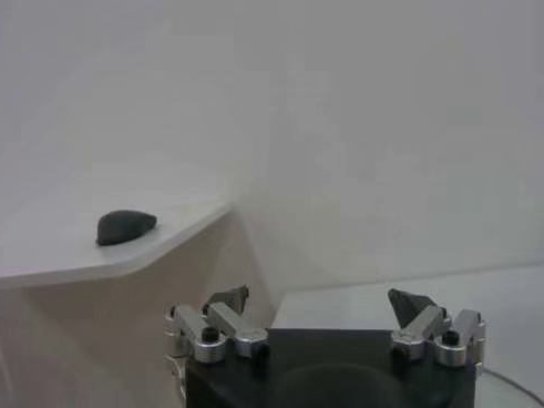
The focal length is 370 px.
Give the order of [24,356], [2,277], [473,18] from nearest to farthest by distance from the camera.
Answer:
[2,277]
[473,18]
[24,356]

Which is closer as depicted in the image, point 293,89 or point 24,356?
point 293,89

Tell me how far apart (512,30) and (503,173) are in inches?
9.55

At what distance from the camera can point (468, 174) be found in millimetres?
637

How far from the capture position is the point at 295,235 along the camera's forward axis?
72.4 centimetres

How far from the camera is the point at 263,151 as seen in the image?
2.284 feet

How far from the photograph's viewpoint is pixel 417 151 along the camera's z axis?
0.644 m

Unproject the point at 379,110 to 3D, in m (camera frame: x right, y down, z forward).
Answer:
(0.194, -0.168, 0.641)

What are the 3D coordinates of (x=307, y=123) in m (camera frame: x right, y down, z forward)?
(0.067, -0.148, 0.670)

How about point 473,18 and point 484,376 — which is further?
point 473,18

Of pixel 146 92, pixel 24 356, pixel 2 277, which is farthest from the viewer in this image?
pixel 24 356

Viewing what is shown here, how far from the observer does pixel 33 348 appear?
0.907m

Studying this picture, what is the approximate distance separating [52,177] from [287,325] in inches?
22.17

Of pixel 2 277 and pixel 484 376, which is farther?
pixel 2 277

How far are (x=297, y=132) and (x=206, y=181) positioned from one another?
203mm

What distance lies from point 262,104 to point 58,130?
0.412m

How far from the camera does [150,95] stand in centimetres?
71.0

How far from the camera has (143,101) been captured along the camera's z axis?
0.714 metres

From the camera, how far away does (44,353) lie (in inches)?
35.67

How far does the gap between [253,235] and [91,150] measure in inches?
14.25

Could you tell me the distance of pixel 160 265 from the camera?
0.793 metres

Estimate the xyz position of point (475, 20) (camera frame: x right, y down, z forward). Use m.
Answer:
(0.343, -0.309, 0.580)

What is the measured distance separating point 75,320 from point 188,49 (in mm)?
648
